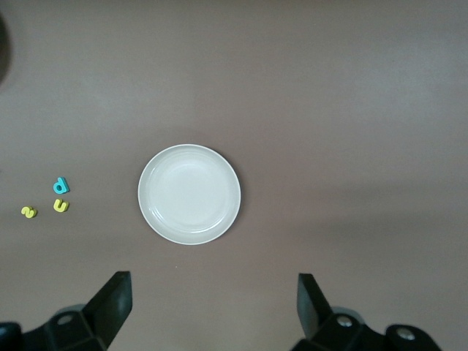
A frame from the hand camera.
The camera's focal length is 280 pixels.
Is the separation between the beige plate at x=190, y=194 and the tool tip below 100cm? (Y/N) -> Y.
